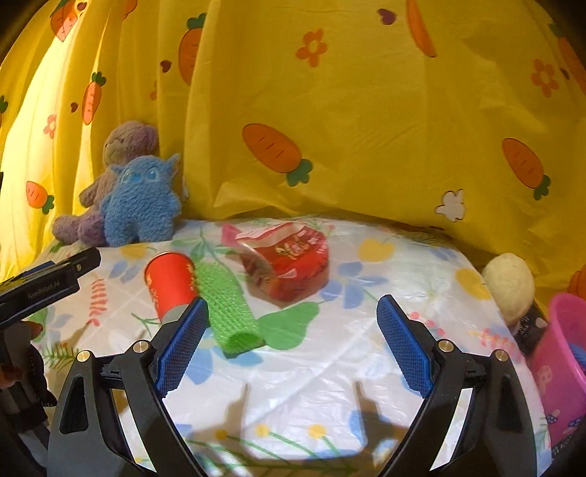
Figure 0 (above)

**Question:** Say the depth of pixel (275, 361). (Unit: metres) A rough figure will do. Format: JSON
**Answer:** {"value_m": 0.20}

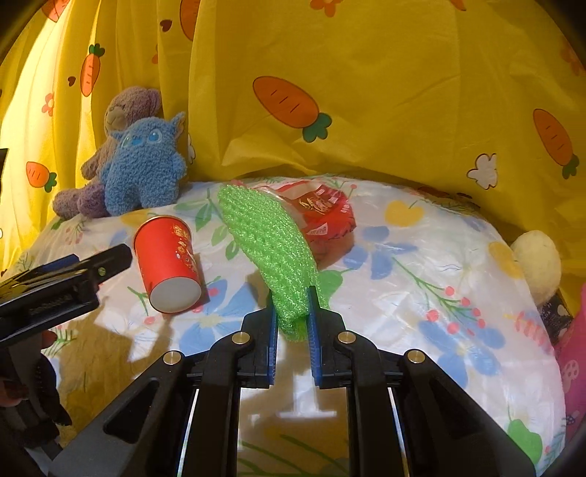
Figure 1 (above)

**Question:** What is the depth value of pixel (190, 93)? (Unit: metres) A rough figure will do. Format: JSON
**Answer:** {"value_m": 0.30}

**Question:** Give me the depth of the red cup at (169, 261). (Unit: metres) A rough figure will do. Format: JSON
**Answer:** {"value_m": 0.18}

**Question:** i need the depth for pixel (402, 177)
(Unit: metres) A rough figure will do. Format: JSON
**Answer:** {"value_m": 0.34}

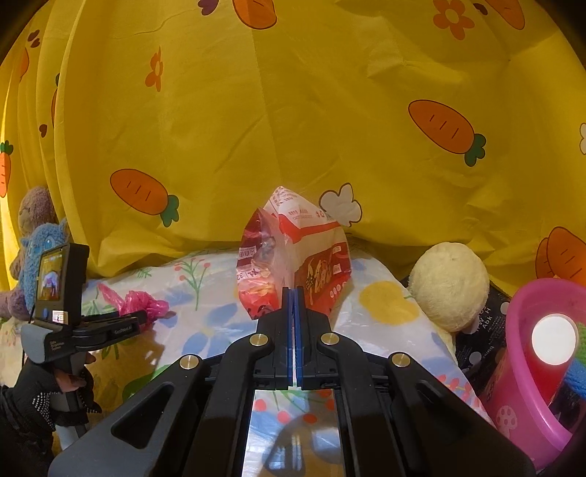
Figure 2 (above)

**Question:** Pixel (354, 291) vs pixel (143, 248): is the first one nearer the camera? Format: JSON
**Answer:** {"value": true}

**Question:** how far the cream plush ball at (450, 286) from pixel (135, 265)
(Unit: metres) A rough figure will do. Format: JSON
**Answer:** {"value_m": 0.54}

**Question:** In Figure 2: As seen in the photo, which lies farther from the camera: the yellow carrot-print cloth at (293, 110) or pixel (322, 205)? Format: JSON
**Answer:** {"value": "pixel (322, 205)"}

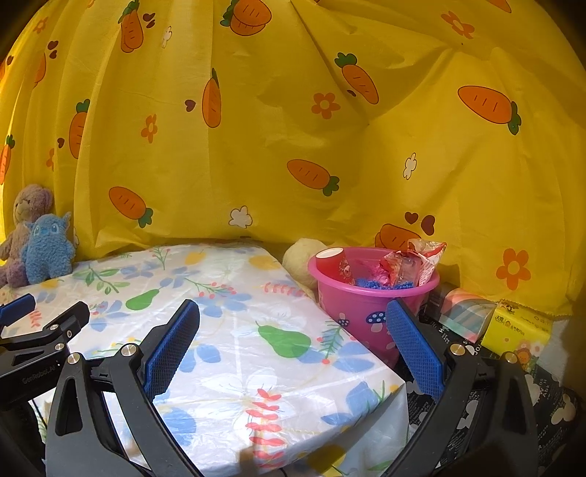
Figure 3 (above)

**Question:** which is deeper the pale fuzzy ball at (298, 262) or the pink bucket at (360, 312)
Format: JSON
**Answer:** {"value": "pale fuzzy ball"}

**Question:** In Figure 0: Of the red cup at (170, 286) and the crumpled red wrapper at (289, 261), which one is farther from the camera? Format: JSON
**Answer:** {"value": "crumpled red wrapper"}

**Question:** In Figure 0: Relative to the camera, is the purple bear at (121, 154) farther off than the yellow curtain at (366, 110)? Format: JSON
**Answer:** {"value": true}

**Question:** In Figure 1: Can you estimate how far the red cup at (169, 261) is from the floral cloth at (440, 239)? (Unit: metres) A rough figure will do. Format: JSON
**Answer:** {"value_m": 0.32}

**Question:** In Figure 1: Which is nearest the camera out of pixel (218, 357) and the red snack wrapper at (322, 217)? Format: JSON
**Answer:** {"value": "pixel (218, 357)"}

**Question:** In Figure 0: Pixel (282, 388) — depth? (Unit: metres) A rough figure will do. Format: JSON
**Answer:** {"value_m": 0.17}

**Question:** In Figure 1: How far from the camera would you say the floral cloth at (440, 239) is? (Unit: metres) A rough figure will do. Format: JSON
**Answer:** {"value_m": 0.26}

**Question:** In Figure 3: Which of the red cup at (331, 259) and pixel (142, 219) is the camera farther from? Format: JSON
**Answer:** {"value": "pixel (142, 219)"}

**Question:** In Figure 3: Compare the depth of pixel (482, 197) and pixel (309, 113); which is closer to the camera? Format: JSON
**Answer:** {"value": "pixel (482, 197)"}

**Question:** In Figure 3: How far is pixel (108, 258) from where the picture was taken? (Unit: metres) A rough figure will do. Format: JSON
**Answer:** {"value_m": 0.49}

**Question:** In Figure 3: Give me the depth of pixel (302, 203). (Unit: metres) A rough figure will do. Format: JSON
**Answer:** {"value_m": 0.70}

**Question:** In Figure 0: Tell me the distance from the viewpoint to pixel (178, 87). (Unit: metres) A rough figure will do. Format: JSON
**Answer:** {"value_m": 0.37}

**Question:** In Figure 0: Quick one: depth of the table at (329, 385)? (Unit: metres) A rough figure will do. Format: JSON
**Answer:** {"value_m": 0.17}

